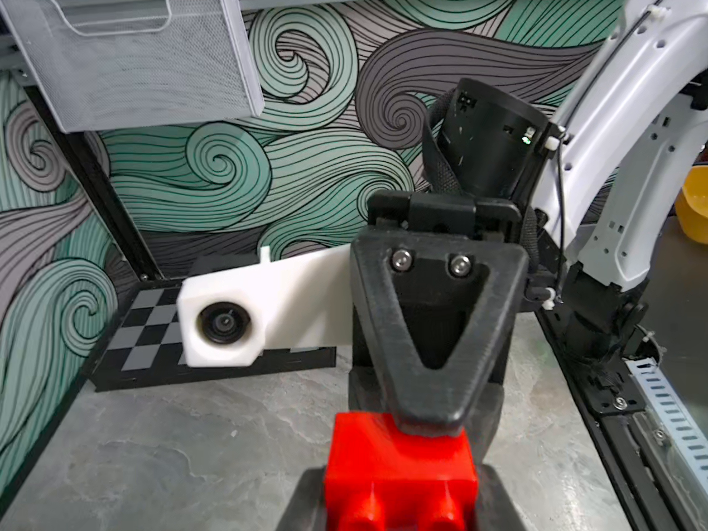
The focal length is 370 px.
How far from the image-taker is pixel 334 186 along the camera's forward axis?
0.723m

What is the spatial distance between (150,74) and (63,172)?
25.8 centimetres

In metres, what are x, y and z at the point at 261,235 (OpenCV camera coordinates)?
(-0.180, -0.056, 0.782)

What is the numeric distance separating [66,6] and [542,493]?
0.777 meters

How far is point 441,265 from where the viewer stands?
13.9 centimetres

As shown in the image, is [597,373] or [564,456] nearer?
[564,456]

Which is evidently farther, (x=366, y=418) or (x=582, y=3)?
(x=582, y=3)

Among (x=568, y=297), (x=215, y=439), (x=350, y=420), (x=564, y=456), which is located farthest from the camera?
(x=215, y=439)

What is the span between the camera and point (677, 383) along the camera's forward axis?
46.0 centimetres

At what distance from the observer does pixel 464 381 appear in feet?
0.306

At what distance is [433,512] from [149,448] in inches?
21.59

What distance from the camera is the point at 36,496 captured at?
48.9 centimetres

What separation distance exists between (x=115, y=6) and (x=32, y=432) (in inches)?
21.26

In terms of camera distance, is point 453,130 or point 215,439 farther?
point 215,439

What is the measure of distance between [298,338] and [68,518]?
1.542ft

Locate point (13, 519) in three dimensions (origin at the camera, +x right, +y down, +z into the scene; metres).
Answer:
(-0.387, 0.274, 0.473)

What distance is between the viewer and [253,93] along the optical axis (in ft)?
1.771

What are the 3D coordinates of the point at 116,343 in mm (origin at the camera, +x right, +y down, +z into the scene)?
(-349, 110, 602)

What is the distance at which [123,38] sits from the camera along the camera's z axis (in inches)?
19.89

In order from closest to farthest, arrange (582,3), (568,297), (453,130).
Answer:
(453,130) → (568,297) → (582,3)

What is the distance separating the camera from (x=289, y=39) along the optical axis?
586 mm

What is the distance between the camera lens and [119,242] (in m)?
0.760

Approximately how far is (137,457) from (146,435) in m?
0.027
